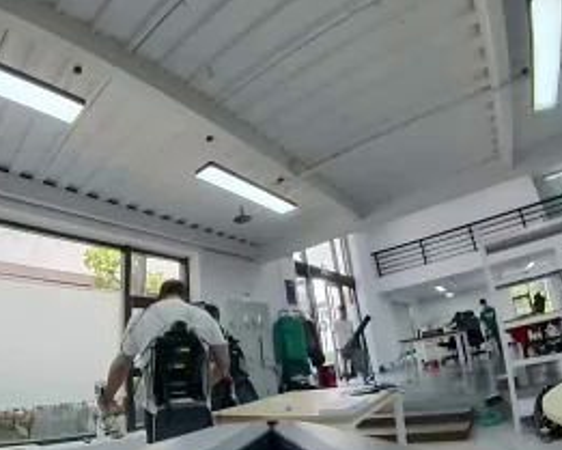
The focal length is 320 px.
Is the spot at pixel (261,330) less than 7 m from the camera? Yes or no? Yes
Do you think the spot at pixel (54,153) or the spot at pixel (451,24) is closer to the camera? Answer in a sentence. It's the spot at pixel (451,24).
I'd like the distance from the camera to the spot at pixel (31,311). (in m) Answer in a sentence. I'd say 2.60 m.
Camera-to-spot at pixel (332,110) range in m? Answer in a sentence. I'd estimate 2.56 m.
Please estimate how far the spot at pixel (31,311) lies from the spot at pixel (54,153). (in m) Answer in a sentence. I get 1.52 m.
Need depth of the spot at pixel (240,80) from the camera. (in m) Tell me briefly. About 2.16 m.
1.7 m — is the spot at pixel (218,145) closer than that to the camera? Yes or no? No
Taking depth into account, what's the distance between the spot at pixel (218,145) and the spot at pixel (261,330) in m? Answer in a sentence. That's roughly 2.46 m.
